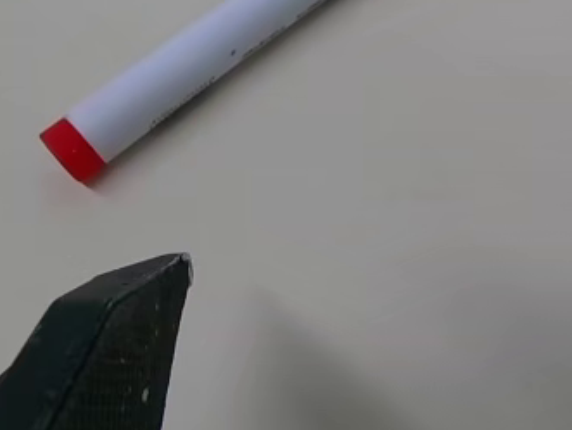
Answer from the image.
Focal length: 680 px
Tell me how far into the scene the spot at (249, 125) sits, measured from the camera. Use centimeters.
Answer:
Somewhere near 15.9 cm.
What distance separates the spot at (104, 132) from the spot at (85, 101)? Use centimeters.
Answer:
That's roughly 0.9 cm.
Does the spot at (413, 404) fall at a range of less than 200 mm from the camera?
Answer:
yes
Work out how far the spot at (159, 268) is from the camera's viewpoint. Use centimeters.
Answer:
It's 9.4 cm away.
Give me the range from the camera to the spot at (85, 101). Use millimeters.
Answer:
Roughly 154 mm.
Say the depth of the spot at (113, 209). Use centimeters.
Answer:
The spot at (113, 209) sits about 15.4 cm away.
